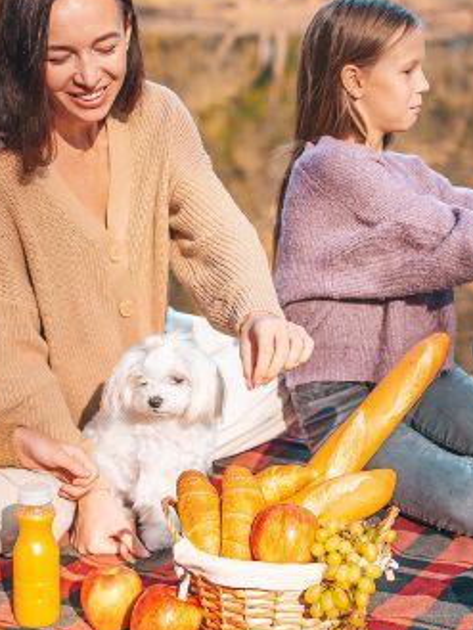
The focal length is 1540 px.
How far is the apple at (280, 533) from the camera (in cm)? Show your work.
Edge pixels: (251, 533), (317, 532)
True size ≈ 9.9 cm
Size in pixels = sqrt((317 - 251)^2 + (533 - 532)^2) = 66 px
Depth = focal length * true size / size in pixels = 1540 * 9.9 / 66 = 231.0 cm
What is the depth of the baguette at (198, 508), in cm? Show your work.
Edge pixels: (198, 472), (200, 550)
True size ≈ 12.3 cm
Size in pixels = sqrt((200 - 198)^2 + (550 - 472)^2) = 78 px
Depth = focal length * true size / size in pixels = 1540 * 12.3 / 78 = 242.8 cm
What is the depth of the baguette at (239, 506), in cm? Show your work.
Edge pixels: (241, 466), (242, 560)
True size ≈ 14.6 cm
Size in pixels = sqrt((242 - 241)^2 + (560 - 466)^2) = 94 px
Depth = focal length * true size / size in pixels = 1540 * 14.6 / 94 = 239.2 cm
